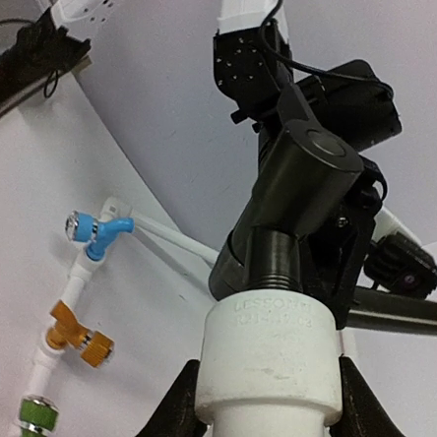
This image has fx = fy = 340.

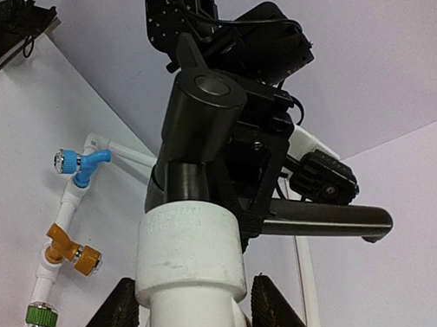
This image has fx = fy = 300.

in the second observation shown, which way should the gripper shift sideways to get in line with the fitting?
left
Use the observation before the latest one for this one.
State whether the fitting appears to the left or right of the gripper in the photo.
left
